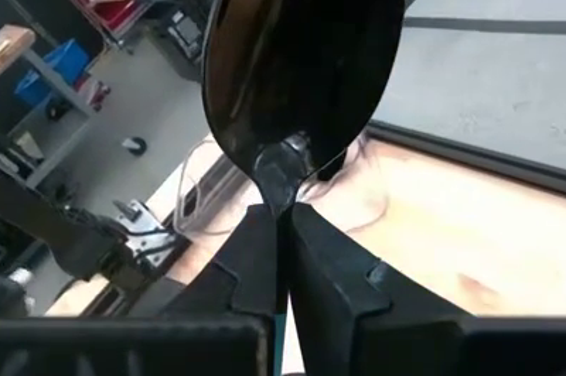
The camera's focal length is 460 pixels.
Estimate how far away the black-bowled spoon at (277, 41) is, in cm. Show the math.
Physical size: about 4.7 cm
Edge pixels: (210, 25), (390, 70)
Size in pixels = sqrt((390 - 210)^2 + (70 - 25)^2) = 186 px
Depth = focal length * physical size / size in pixels = 460 * 4.7 / 186 = 11.6 cm
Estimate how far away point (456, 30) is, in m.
1.994
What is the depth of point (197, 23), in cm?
287.8
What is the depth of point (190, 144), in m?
2.581
